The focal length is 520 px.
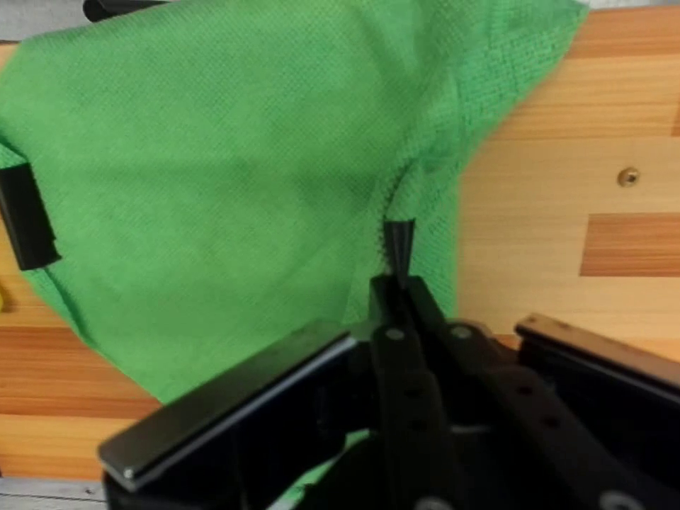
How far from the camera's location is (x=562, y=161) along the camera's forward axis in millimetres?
230

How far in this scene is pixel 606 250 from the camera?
24.5 centimetres

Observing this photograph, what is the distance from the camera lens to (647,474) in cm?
10.5

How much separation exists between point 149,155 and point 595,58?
19.3cm

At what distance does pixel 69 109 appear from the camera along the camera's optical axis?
0.23 meters

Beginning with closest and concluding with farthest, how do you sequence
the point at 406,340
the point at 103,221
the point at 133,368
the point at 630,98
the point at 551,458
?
the point at 551,458 → the point at 406,340 → the point at 630,98 → the point at 103,221 → the point at 133,368

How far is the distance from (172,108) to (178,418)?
0.17 m

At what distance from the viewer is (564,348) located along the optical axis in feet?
0.40

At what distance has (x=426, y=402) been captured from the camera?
0.316 feet

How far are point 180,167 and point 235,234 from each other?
4.0 centimetres

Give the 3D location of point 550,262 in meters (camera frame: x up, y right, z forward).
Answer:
(-0.003, 0.099, 0.249)

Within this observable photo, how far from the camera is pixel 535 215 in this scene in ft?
0.79

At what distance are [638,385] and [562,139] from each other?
14.2 cm

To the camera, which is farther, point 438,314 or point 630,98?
point 630,98

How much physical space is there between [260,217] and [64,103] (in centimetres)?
10.1

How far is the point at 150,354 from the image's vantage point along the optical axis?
27.4 cm

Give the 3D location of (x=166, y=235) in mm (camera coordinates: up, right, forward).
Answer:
(9, -84, 249)

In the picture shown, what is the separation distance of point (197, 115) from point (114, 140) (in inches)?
1.65

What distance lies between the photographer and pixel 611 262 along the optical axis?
0.25m

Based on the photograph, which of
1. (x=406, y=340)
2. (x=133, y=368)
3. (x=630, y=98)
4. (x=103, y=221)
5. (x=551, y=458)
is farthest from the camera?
(x=133, y=368)

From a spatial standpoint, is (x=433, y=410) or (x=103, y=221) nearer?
(x=433, y=410)

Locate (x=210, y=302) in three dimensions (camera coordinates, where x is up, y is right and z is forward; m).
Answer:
(-0.024, -0.066, 0.263)

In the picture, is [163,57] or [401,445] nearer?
[401,445]
